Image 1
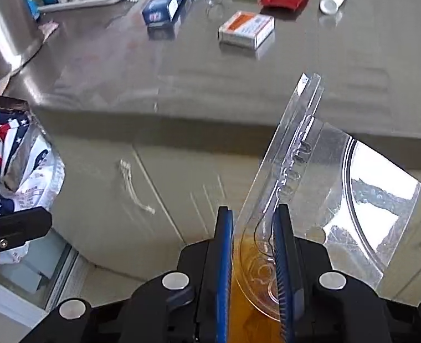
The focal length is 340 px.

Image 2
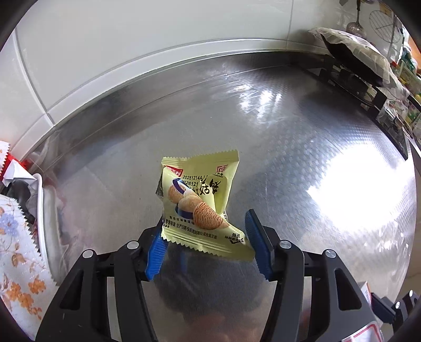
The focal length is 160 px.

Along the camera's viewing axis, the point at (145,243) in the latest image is 8 cm out.
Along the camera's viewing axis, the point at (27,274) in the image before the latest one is 94 cm out.
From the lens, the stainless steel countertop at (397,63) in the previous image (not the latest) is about 31 cm away.
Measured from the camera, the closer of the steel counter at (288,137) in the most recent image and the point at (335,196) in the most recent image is the point at (335,196) in the most recent image.
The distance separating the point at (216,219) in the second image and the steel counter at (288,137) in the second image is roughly 17 cm.
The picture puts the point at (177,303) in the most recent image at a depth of 10 cm.
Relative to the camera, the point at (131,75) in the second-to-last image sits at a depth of 38 cm.
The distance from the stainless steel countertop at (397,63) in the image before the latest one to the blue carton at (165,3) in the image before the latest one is 31 cm.
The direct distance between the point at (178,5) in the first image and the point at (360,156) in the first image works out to 40 cm.
